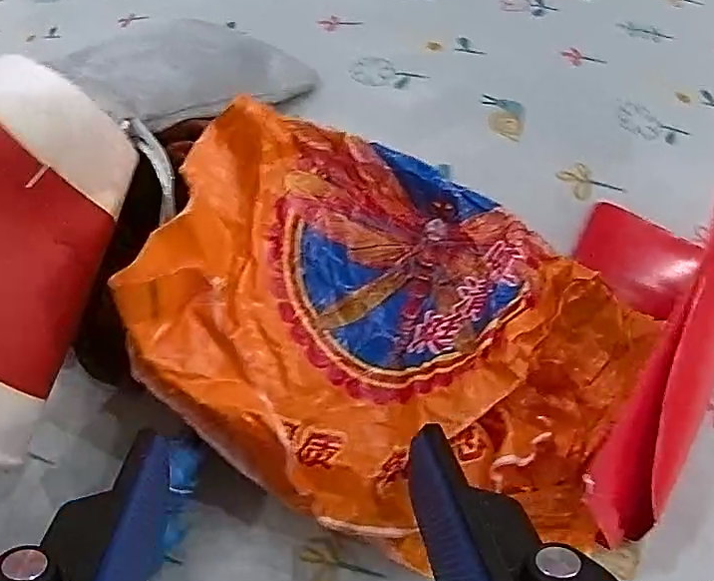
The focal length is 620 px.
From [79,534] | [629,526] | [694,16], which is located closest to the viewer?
[79,534]

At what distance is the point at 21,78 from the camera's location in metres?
0.123

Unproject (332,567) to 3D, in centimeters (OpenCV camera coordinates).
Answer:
(-0.5, 6.6, 13.8)

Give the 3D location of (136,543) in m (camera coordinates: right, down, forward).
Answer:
(-0.035, 0.041, 0.089)

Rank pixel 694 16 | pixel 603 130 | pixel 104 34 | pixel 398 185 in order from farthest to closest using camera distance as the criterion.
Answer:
pixel 104 34 → pixel 694 16 → pixel 603 130 → pixel 398 185

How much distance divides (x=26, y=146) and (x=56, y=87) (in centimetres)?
1.7

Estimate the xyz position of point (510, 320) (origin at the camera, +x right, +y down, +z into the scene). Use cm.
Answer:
(3.5, 0.7, 13.7)

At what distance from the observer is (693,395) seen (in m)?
0.126

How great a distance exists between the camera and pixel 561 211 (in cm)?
18.1

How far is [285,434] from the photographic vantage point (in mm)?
124

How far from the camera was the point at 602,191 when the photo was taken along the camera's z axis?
18.3 cm

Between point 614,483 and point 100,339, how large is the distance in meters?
0.127

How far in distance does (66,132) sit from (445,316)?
9.8 cm

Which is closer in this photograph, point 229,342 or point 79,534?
point 79,534

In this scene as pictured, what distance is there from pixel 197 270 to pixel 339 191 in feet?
0.123

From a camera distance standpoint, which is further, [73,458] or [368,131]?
[368,131]

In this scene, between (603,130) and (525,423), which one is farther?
(603,130)

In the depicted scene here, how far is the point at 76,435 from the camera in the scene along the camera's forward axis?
158 mm

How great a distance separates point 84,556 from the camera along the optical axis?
0.253 ft

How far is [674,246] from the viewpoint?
0.529 feet

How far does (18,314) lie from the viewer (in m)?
0.124

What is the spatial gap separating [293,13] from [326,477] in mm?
193
